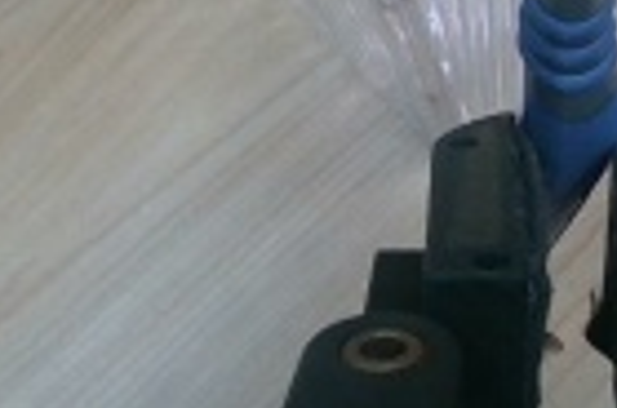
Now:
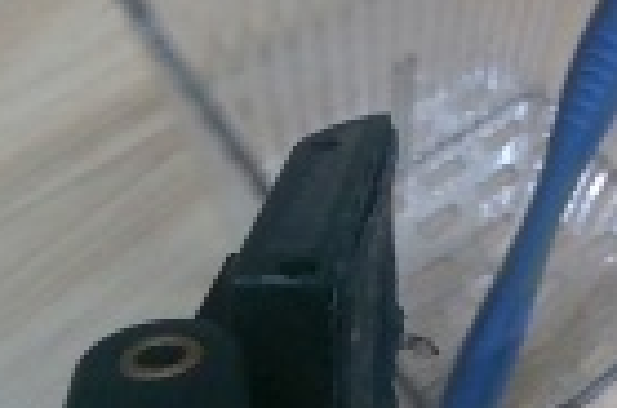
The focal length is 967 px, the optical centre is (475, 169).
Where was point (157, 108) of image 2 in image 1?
out of view
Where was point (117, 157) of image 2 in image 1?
out of view
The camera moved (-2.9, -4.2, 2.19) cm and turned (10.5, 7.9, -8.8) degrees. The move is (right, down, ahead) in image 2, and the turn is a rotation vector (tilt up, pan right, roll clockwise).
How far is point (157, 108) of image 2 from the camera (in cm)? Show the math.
Match in image 1: out of view, so can't triangulate
Depth by eye ~ 25.8 cm
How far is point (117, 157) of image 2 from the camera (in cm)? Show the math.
Match in image 1: out of view, so can't triangulate
Depth by eye ~ 25.0 cm
